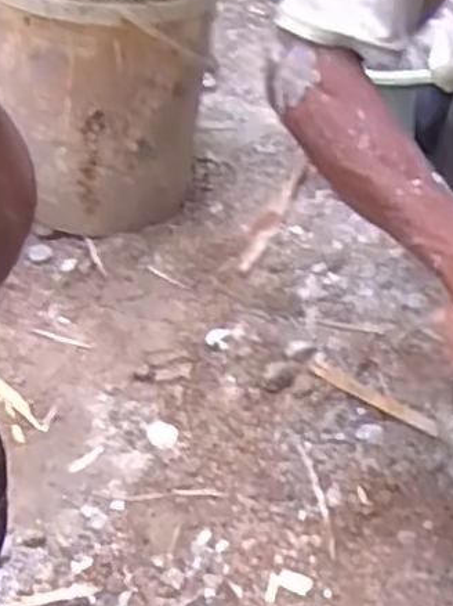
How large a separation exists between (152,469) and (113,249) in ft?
1.282

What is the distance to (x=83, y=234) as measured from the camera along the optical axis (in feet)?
4.090

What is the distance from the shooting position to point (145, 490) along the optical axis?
0.886m

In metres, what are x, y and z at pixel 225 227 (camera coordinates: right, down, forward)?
(0.001, -0.101, 1.240)

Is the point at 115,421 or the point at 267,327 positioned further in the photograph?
the point at 267,327

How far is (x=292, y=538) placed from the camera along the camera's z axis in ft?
2.692

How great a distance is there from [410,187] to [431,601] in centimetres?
35.9

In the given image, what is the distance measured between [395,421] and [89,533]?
338 mm

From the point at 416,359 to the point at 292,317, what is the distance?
0.545 feet

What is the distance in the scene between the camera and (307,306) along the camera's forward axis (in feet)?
3.584

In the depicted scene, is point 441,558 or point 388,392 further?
point 388,392

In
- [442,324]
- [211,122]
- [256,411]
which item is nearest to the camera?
[442,324]

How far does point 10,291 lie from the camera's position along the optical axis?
116.6 centimetres

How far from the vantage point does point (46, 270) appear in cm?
119.3

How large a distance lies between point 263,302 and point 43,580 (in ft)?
1.457

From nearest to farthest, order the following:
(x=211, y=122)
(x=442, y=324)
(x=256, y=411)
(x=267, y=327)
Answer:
(x=442, y=324), (x=256, y=411), (x=267, y=327), (x=211, y=122)

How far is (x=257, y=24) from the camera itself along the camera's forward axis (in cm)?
173.0

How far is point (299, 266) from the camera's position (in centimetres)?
114.8

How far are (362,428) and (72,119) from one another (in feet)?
1.696

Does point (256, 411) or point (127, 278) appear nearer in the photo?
point (256, 411)

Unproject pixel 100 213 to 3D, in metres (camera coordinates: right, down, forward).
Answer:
(-0.168, -0.116, 1.231)

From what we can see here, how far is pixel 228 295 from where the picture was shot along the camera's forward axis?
1.117m

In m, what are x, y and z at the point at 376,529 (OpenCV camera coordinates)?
(0.144, 0.217, 0.826)
